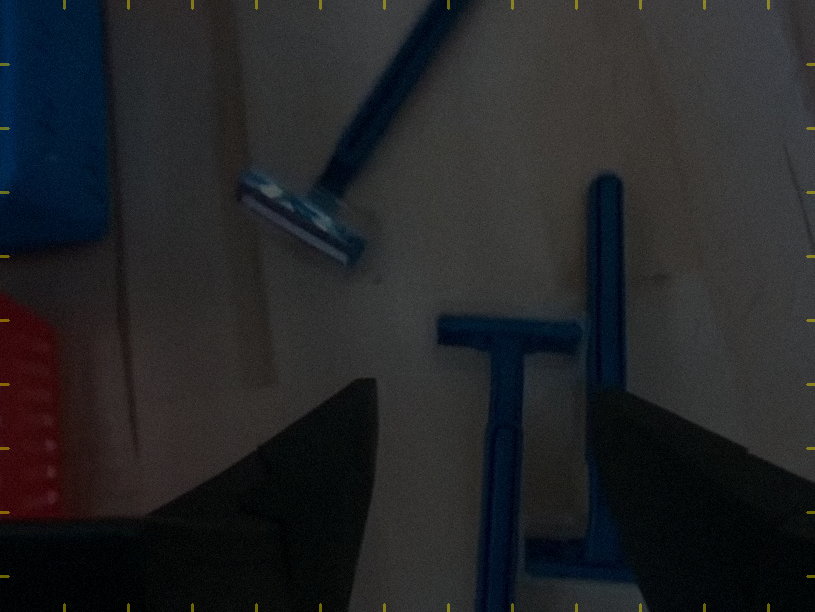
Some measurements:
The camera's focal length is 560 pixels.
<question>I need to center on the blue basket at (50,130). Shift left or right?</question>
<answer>left</answer>
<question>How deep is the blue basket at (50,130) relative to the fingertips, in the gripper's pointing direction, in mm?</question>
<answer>about 48 mm</answer>
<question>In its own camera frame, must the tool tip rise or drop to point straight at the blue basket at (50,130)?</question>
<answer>up</answer>
